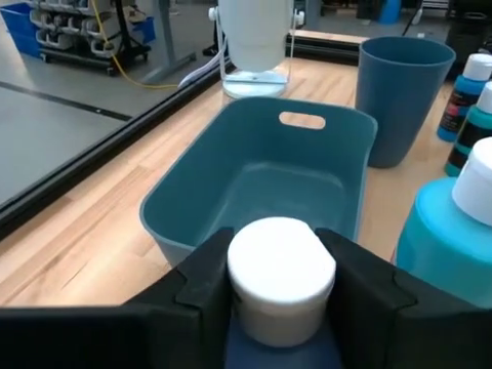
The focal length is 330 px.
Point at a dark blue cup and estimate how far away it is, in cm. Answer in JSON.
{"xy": [392, 103], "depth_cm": 30.9}
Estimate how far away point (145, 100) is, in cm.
238.6
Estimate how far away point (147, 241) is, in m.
0.298
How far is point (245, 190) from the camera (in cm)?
33.9
